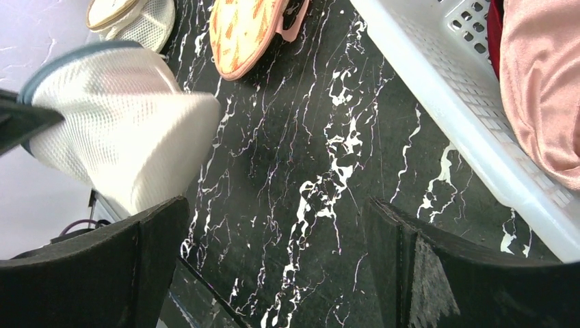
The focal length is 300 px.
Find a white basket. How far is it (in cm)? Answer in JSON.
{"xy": [421, 40], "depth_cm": 20.4}
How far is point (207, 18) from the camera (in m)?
0.51
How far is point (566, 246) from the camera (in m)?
0.13
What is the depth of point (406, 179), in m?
0.28
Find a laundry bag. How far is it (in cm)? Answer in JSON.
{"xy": [129, 143], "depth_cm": 26.9}
